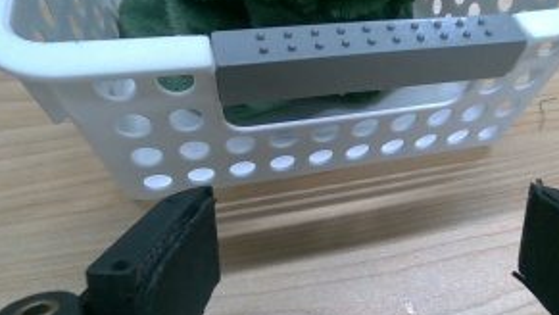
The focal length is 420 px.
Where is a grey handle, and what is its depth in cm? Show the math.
Pixel: (371, 50)
Endpoints: (368, 22), (373, 89)
Span in the image = √((373 - 368)² + (89 - 22)²) = 67 px
Physical span ≈ 1.7 cm
Depth = focal length × physical span / span in the image = 420 × 1.7 / 67 = 10.7 cm
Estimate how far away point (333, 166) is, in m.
0.160
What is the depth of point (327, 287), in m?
0.144
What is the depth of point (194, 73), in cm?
9.5
